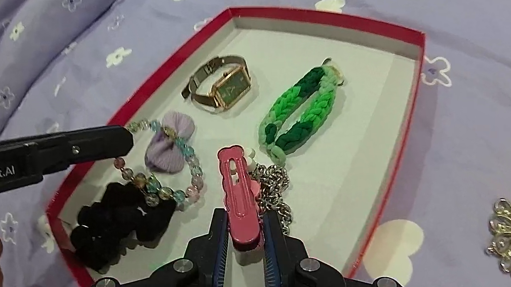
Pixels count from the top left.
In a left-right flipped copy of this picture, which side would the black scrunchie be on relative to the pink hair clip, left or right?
right
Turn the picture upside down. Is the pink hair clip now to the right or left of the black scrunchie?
left
